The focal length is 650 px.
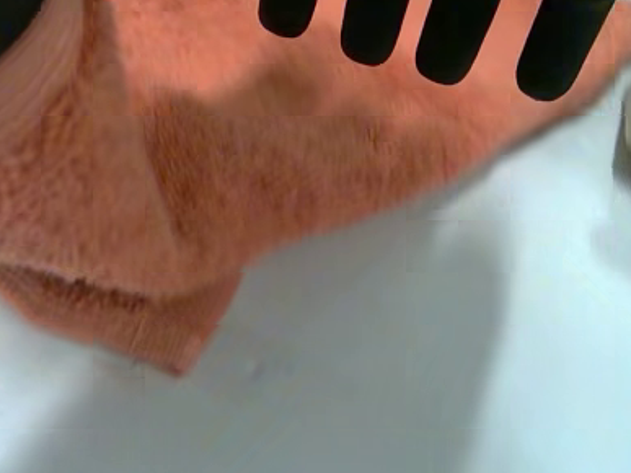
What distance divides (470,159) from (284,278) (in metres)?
0.105

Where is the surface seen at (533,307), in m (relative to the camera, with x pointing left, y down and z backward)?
(-0.064, 0.021, -0.193)

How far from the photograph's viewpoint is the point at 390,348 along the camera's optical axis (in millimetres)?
165

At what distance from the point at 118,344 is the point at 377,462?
6.1cm

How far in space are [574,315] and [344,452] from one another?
93 millimetres

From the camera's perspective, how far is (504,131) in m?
0.264

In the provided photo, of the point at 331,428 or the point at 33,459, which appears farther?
the point at 331,428

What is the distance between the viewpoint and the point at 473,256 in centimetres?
20.3

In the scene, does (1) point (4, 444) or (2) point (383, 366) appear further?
(2) point (383, 366)

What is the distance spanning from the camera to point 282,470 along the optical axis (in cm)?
13.3

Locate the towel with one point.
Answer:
[206, 145]

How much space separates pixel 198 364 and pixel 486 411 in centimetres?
7.0

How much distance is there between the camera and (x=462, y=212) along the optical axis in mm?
219

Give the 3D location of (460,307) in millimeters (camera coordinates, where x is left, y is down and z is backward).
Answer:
(-41, 20, -183)

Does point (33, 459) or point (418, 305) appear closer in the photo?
point (33, 459)

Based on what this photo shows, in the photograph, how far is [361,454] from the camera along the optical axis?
0.140 meters

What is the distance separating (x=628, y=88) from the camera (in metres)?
0.344

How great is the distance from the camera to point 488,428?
155 millimetres
